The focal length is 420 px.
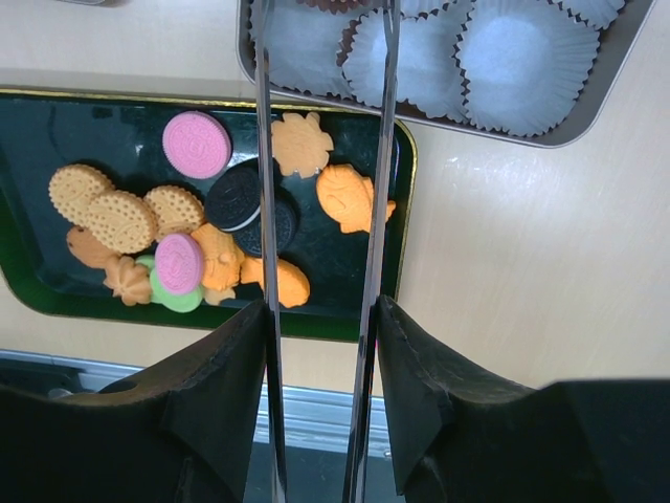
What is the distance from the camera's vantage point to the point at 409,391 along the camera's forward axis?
8.6 cm

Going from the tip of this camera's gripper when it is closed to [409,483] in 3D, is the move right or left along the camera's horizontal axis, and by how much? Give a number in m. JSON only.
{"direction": "right", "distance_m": 0.021}

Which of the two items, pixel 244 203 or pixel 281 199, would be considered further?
pixel 281 199

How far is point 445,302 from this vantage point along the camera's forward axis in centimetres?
33.7

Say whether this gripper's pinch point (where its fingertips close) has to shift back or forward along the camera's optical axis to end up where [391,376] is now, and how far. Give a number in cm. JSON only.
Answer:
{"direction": "back", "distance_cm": 3.3}

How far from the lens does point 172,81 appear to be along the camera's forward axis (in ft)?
0.867

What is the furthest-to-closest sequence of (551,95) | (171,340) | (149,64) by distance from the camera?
(171,340) > (149,64) > (551,95)

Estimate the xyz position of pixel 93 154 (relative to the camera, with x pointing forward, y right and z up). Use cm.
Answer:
(29.1, -17.3, 7.1)

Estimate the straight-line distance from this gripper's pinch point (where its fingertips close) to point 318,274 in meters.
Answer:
0.178

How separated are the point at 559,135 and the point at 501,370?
0.744 ft

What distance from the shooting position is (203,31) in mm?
248

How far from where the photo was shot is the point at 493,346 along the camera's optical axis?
357mm

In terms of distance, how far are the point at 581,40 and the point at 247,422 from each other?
0.241 meters

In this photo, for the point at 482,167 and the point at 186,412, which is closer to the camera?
the point at 186,412

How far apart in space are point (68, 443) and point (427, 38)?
0.241m

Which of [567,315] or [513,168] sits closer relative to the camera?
[513,168]

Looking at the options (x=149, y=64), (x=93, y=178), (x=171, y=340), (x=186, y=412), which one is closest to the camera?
(x=186, y=412)

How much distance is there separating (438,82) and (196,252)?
18.9cm

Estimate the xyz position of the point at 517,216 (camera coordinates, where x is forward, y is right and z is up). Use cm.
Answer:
(29.4, 12.9, 2.7)

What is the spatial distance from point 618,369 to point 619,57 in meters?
0.279

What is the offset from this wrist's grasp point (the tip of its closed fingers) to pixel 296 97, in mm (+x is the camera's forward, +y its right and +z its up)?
(89, -18, 109)

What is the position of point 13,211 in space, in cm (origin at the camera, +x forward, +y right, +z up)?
(32.0, -25.3, 3.4)

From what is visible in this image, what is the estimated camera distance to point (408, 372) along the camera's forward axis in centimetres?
8.6

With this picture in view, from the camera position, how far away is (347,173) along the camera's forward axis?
0.881ft

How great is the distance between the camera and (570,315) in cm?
33.5

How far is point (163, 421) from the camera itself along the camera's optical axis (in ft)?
0.201

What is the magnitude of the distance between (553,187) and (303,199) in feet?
0.567
